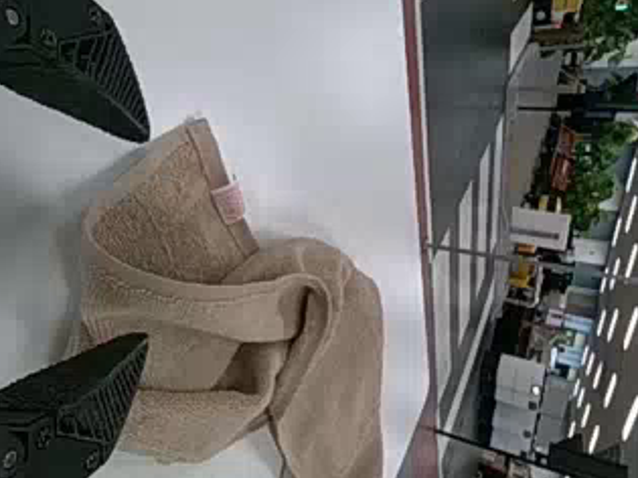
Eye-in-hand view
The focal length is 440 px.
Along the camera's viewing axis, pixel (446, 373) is 5.41 m out.
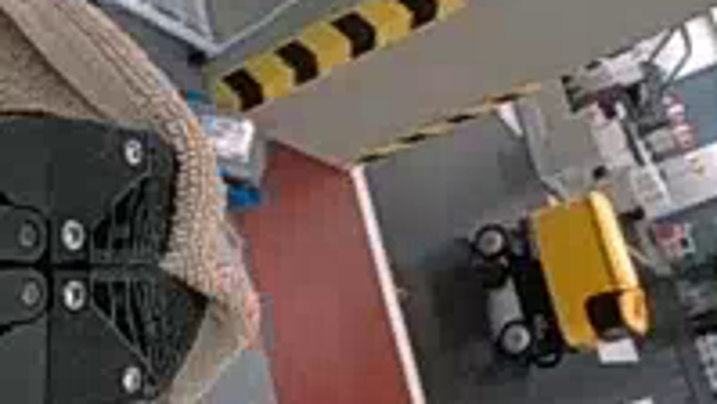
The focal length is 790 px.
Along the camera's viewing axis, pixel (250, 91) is 2.36 m out.
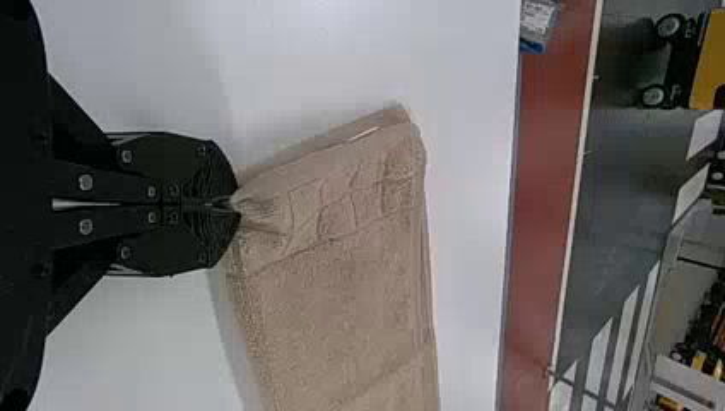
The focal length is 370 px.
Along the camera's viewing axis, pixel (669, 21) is 2.91 m out.
